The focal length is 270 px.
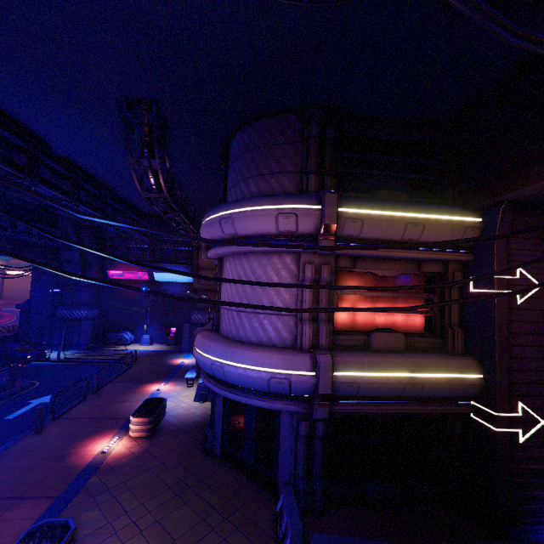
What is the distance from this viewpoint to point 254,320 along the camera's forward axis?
8.98 m

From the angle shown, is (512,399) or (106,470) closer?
(512,399)

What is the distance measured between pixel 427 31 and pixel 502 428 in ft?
34.2

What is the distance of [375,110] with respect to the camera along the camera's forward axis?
30.2ft

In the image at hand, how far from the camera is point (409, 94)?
8.41m

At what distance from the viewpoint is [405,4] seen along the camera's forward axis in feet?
19.1

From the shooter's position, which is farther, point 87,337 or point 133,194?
point 87,337

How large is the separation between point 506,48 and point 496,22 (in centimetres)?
627

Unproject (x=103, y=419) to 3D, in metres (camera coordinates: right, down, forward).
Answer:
(-8.02, 7.01, 12.92)

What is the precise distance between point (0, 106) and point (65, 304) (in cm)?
2176

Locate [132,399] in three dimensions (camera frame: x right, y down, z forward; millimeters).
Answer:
(-7835, 7169, 15242)

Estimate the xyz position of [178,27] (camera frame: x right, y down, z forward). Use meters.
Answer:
(-2.24, -5.89, 6.56)

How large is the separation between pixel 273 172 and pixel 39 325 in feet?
93.4

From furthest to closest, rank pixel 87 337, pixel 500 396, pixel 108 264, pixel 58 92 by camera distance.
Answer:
pixel 108 264 > pixel 87 337 > pixel 58 92 > pixel 500 396

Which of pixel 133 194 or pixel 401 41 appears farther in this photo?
pixel 133 194

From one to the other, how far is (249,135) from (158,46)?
3.57m

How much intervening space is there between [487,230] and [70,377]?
24.6 metres

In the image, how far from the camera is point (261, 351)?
8016 millimetres

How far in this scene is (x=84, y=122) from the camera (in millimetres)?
10664

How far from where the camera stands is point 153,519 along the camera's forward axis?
7.53m

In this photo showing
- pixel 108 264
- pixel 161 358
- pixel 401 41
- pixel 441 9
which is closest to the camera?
pixel 441 9

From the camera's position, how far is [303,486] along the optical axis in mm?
7977

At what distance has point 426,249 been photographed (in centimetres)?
852
